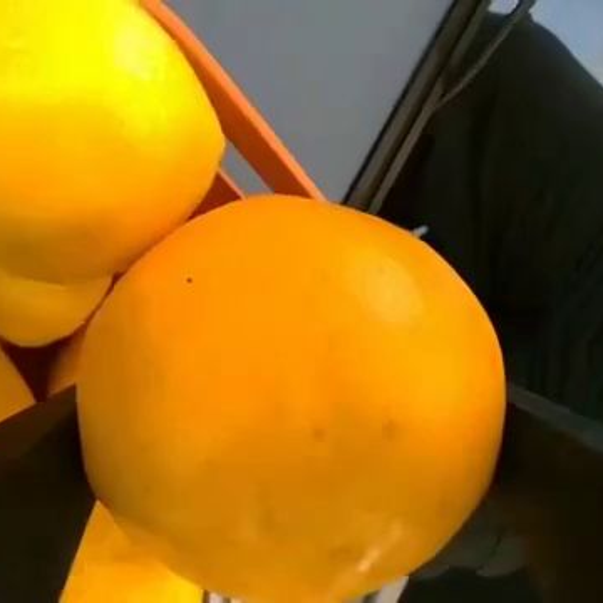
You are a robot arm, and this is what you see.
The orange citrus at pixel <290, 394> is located 40 mm from the end effector's fingertips.
